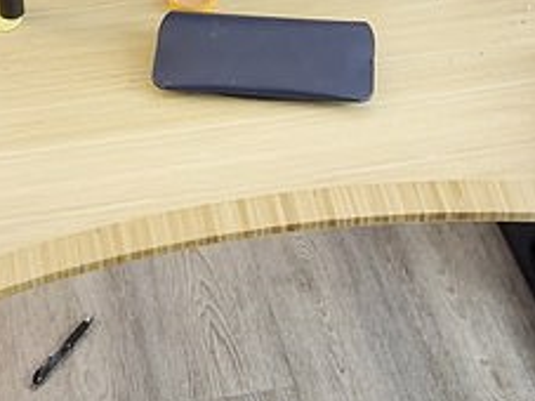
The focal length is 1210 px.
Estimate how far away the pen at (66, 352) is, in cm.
168.8
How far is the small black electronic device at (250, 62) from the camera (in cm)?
100.7
